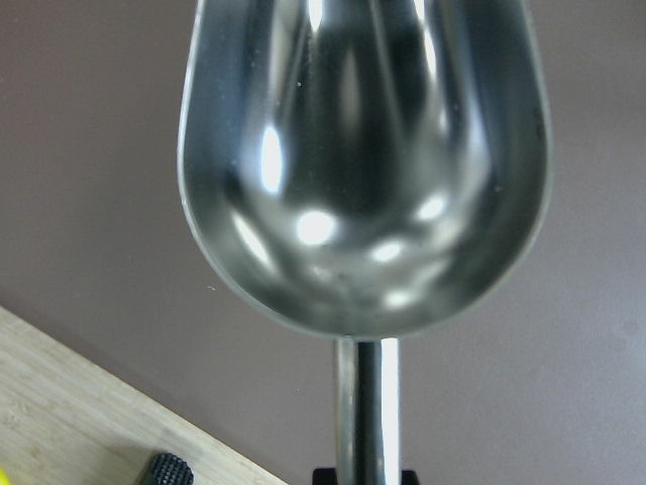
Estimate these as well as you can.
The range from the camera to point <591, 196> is 32.8 cm.
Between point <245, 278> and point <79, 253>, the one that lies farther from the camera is point <79, 253>.
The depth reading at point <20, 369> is 30.7 cm.
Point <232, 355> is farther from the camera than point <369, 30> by 20.0 cm.
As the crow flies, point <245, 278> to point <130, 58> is 24.2 cm.
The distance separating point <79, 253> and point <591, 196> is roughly 35.6 cm.
